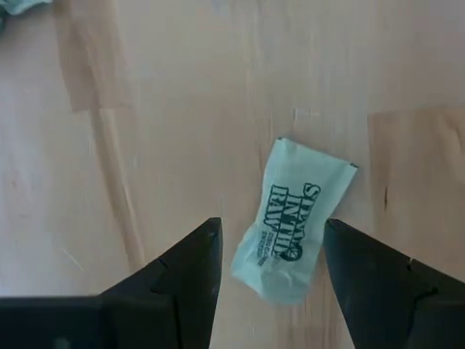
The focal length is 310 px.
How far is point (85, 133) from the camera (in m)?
0.12
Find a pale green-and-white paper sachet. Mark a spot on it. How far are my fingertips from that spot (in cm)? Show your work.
Where the fingertips would meet: pixel (274, 232), depth ≈ 11.0 cm
Pale green-and-white paper sachet: pixel (308, 177), depth ≈ 11.9 cm
Ahead = object depth − fingertip depth = 11.9 − 11.0 = 0.9 cm
Right of the fingertips ≈ 1.4 cm
Down from the fingertips ≈ -1.9 cm
Straight-line distance = √(ahead² + right² + down²) = √(0.9² + 1.4² + (-1.9)²) = 2.5 cm
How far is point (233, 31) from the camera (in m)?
0.11
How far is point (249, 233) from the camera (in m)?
0.12
